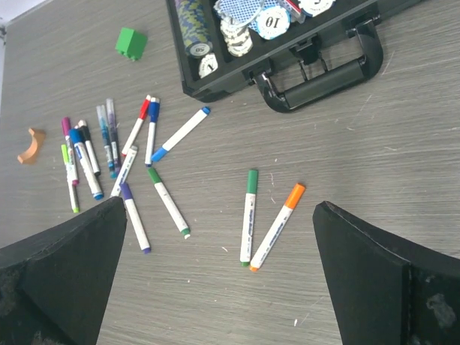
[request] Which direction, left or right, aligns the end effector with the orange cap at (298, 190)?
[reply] right
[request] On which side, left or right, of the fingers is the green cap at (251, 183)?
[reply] right
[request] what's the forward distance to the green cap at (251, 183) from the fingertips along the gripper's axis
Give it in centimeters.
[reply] approximately 17.2 cm
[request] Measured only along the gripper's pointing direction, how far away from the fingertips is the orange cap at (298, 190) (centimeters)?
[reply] approximately 14.4 cm
